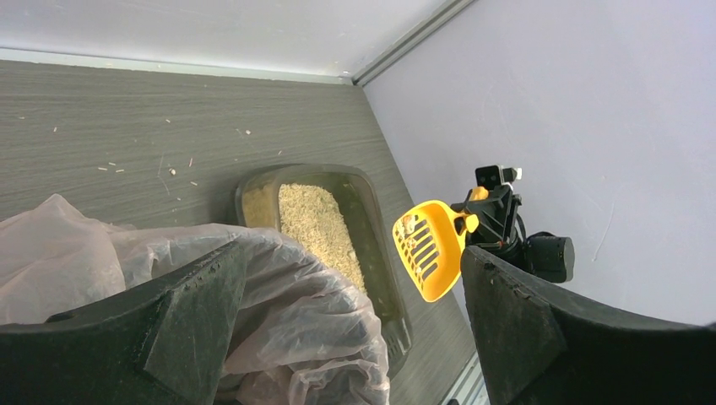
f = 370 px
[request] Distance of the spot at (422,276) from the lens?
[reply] roughly 40.4 cm
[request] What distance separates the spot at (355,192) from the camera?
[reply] roughly 64.8 cm
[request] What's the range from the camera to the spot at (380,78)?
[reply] roughly 91.3 cm
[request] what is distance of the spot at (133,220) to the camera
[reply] roughly 43.6 cm
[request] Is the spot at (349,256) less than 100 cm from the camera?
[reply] yes
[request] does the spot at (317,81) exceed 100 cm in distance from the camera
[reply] no
